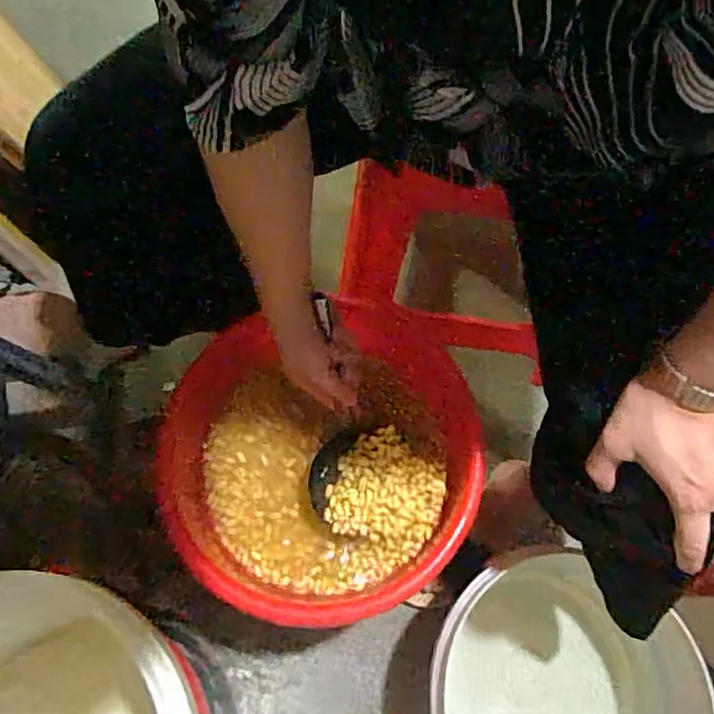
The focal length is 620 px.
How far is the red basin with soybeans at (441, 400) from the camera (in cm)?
67.6
